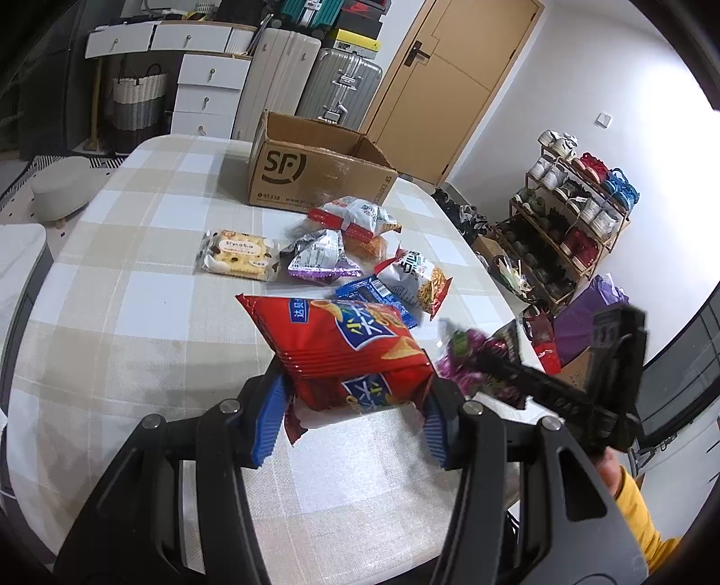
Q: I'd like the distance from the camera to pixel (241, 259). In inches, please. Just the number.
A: 11.5
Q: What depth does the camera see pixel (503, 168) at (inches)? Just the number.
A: 75.0
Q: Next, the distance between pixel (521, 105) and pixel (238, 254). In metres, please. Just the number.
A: 2.532
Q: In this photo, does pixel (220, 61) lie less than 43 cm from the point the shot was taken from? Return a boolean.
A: False
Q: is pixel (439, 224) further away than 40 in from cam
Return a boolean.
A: False
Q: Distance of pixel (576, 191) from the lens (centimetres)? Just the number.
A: 119.2
